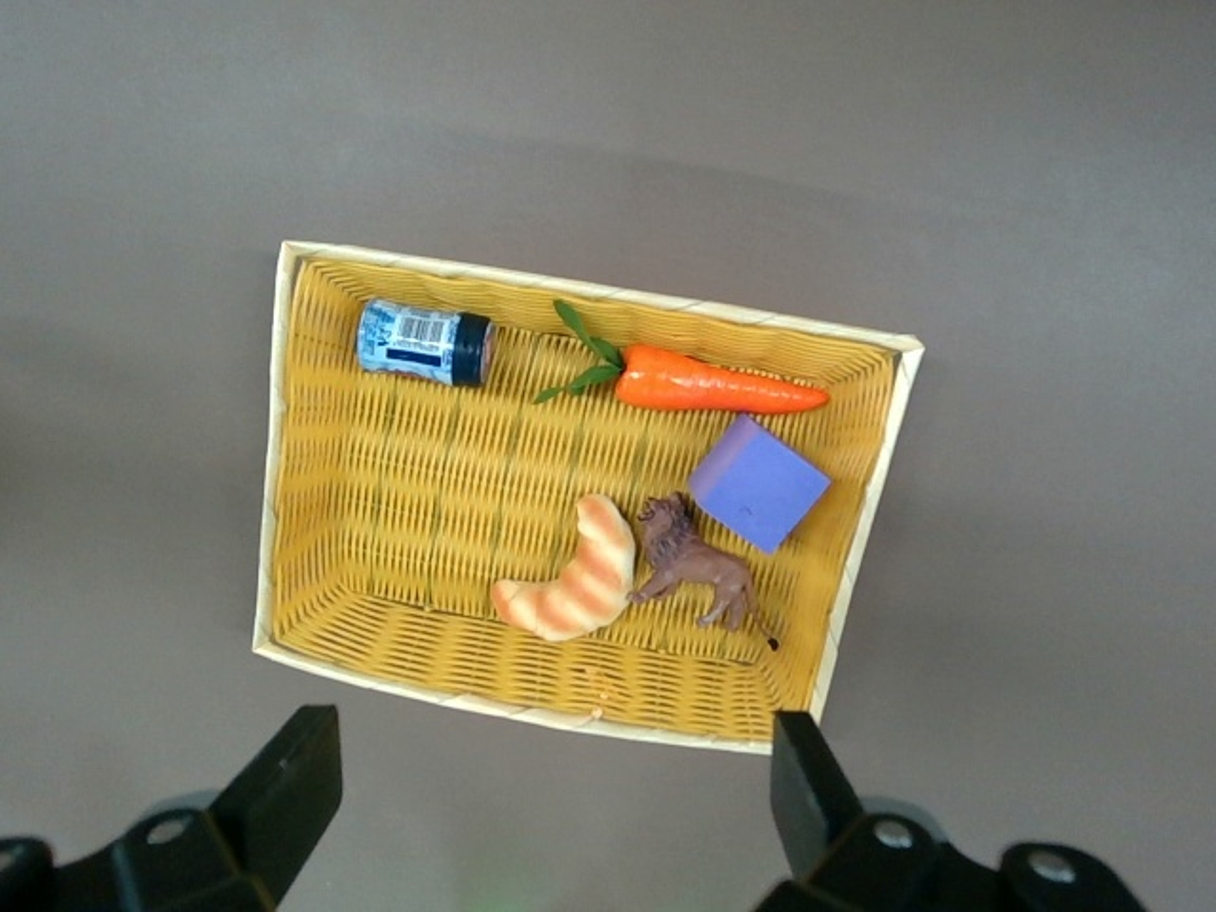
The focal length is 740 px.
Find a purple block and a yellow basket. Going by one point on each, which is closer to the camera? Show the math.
Purple block: at (753, 483), depth ≈ 46.2 cm
Yellow basket: at (415, 493), depth ≈ 53.4 cm
Comparison: 46.2 < 53.4
Answer: purple block
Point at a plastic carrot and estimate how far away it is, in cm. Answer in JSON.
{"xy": [656, 379], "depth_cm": 47.6}
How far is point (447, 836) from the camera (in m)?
0.60
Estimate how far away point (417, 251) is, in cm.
49.8
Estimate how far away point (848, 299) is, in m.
0.50
